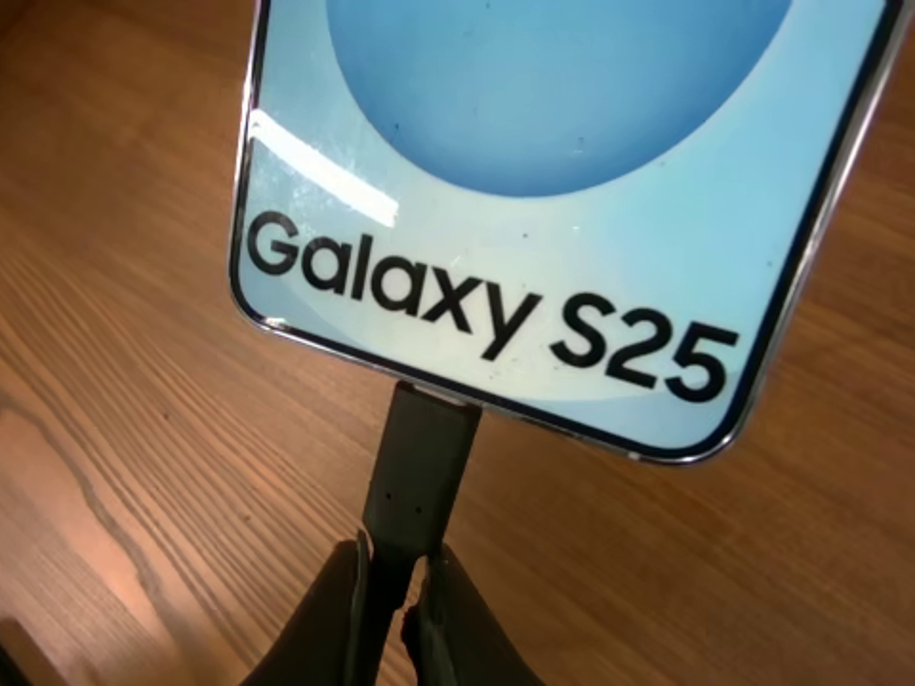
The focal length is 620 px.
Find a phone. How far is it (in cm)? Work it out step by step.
Location: (544, 170)
Endpoints: (231, 231), (820, 231)
Apparent size = 820 - 231 = 589 px
Real size ≈ 6.4 cm
Distance from the camera = focal length · real size / apparent size = 620 · 6.4 / 589 = 6.7 cm
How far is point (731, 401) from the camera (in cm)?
6.3
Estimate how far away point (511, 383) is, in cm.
7.0
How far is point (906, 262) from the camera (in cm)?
36.9
